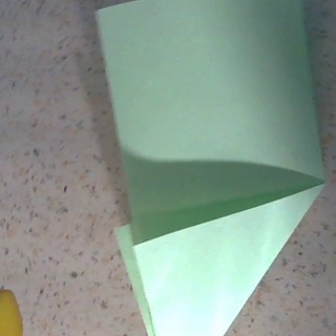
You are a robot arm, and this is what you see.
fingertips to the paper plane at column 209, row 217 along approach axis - 90mm
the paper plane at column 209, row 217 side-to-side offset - 5mm left
